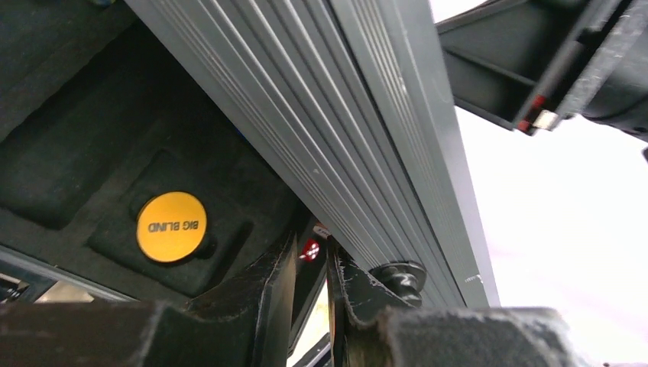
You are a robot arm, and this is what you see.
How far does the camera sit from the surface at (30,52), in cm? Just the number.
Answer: 15
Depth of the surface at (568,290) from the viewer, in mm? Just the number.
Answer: 606
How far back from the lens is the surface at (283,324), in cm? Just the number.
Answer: 9
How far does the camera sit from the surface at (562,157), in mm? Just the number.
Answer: 559
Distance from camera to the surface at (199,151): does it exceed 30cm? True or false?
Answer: False
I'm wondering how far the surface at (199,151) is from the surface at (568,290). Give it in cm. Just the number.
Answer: 69
